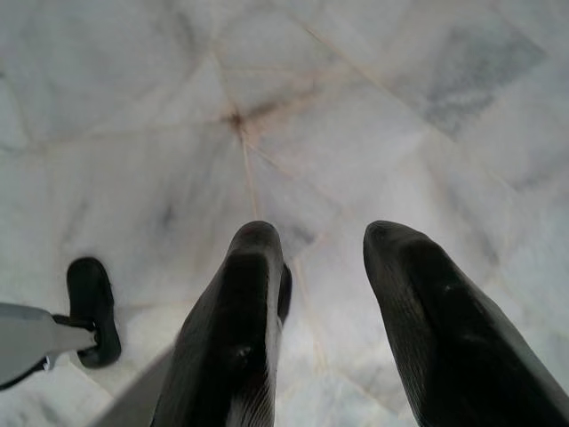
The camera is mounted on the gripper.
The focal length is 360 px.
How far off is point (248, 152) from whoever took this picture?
Approx. 66.7 centimetres.
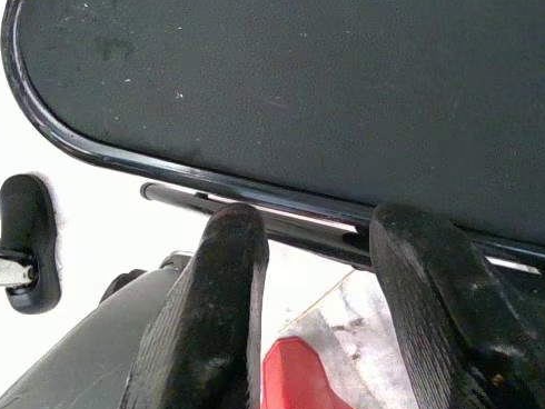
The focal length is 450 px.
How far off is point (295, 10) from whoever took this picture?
Approx. 22.6 centimetres.
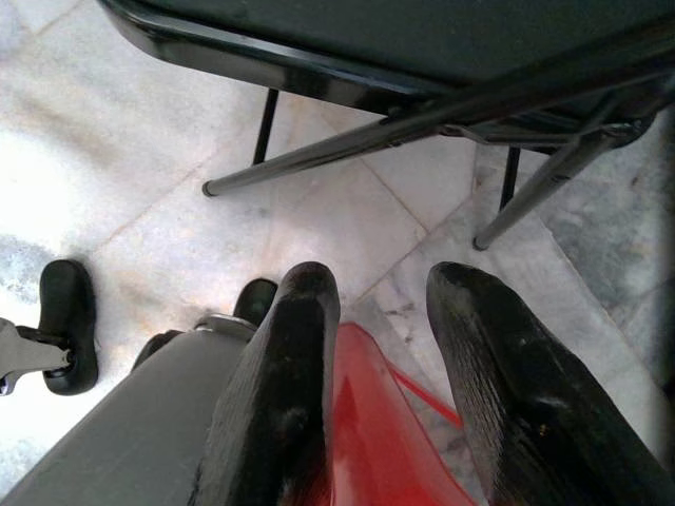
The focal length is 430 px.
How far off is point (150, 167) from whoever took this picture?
Approx. 65.4 centimetres.
